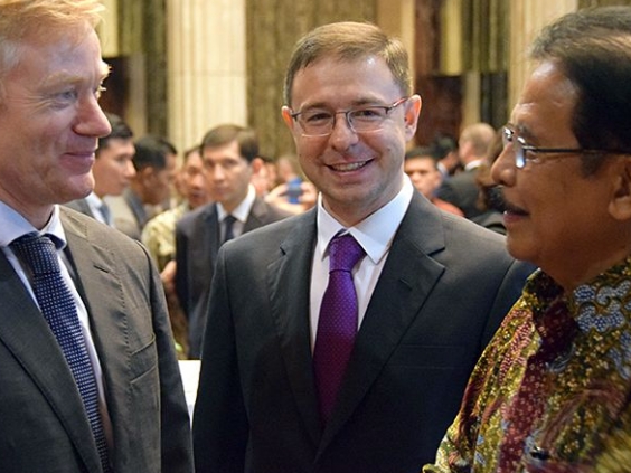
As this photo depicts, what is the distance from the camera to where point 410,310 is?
3.03 meters

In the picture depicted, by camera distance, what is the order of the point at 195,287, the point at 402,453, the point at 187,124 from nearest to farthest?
the point at 402,453
the point at 195,287
the point at 187,124

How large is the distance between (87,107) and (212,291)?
972 mm

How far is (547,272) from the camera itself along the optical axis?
211cm

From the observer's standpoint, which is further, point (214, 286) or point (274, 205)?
point (274, 205)

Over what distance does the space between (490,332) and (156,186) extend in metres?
7.81

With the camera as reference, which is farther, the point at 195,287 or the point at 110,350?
the point at 195,287

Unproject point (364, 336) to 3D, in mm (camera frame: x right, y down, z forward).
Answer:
(110, 226, 2998)

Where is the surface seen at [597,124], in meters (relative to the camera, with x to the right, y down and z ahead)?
(0.42, -0.17, 1.99)

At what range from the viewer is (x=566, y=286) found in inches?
82.4

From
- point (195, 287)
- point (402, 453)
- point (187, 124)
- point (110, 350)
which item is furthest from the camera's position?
point (187, 124)

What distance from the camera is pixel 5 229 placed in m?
2.36

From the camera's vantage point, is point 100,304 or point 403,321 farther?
point 403,321

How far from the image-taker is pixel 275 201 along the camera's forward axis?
9.52m

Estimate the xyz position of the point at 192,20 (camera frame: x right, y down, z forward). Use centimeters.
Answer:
(-108, -190, 1156)

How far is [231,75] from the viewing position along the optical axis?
1168cm

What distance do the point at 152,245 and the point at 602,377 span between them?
21.7 ft

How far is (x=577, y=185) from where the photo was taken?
2.04 metres

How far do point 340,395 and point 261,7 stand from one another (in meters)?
12.4

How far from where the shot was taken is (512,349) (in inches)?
86.9

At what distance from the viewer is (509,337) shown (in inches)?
88.5

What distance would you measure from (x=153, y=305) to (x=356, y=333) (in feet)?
1.71

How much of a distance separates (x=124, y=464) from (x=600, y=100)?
1.08 m
